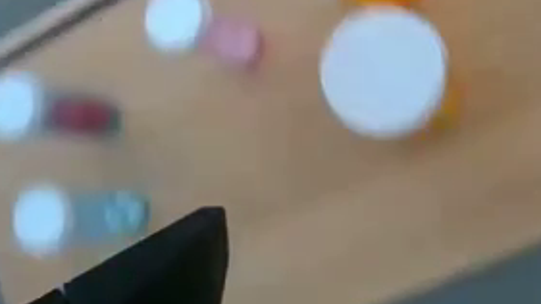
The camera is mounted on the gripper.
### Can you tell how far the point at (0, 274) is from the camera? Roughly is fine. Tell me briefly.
The depth is 37 cm.

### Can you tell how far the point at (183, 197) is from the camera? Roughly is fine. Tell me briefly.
The depth is 32 cm.

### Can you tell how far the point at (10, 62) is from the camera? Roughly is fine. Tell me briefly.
The depth is 39 cm.

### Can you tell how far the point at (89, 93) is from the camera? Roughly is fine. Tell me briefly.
The depth is 35 cm.

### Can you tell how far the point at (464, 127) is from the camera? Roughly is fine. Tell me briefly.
The depth is 26 cm.

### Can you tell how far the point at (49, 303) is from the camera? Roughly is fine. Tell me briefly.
The depth is 8 cm.

